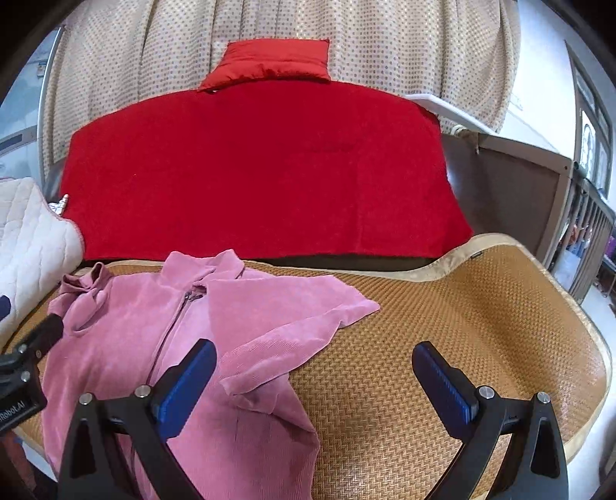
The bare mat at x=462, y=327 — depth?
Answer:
14.1 in
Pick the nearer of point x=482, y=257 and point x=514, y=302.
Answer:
point x=514, y=302
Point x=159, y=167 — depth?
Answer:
19.0 in
